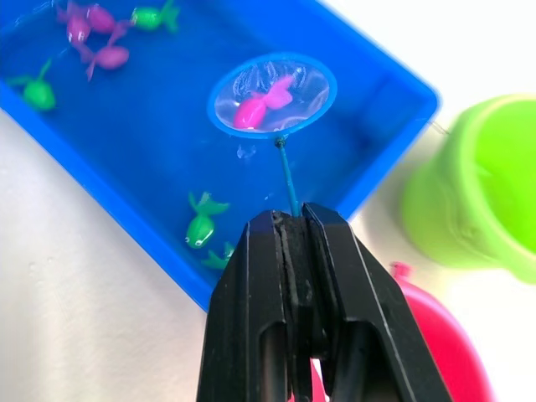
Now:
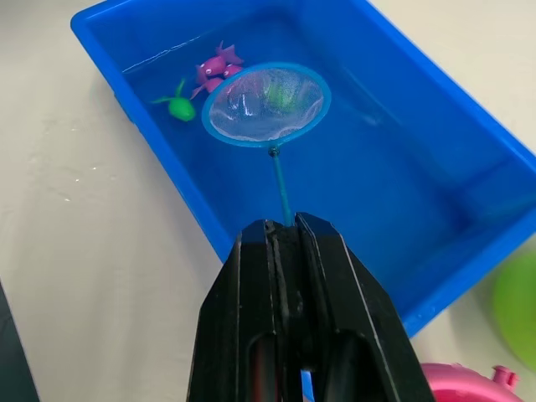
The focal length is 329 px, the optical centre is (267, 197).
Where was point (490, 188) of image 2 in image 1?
[381, 108]
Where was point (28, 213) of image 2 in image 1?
out of view
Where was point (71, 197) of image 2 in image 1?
out of view
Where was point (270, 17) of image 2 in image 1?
out of view
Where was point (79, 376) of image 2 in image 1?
out of view
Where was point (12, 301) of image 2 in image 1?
out of view
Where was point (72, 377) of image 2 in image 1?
out of view
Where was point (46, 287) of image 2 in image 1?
out of view
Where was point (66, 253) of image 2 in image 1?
out of view
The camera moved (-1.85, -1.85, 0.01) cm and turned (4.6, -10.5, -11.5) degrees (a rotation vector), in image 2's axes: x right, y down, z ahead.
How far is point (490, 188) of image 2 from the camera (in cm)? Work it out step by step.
In image 1: (381, 108)
Lens distortion: small
Without the rotation = (381, 108) rotated by (-4.6, 10.5, 11.5) degrees = (466, 161)
Shift in y = 161 − 188 = -27 px
Pixels from centre = 161 − 197 = -36 px
Depth = (focal length × move down − pixels from centre × move ahead) ÷ shift = (329 × (-1.85) − (-36) × 0.01) ÷ (-27) = (-608.65 − (-0.36)) ÷ (-27) = -608.29 ÷ (-27) = 22.5 cm
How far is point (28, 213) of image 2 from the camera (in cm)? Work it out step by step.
In image 1: out of view, so can't triangulate
Estimated depth ≈ 26.5 cm
